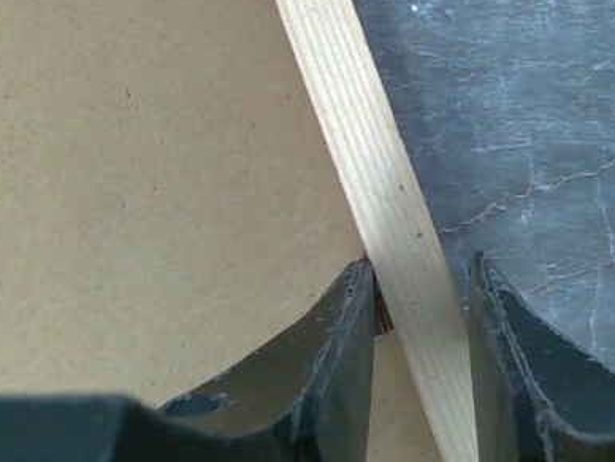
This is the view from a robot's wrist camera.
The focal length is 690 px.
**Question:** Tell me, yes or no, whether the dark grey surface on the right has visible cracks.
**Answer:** Yes, it has visible cracks.

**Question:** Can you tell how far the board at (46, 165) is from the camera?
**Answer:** 171 millimetres

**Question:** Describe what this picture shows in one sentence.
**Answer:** Dark gripper fingers sit on either side of a pale wooden strip that runs between a flat brown board and a cracked, dark grey surface.

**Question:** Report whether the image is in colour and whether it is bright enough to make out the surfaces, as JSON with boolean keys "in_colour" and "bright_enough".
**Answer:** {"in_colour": true, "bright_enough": true}

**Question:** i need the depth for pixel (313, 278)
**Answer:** 168 millimetres

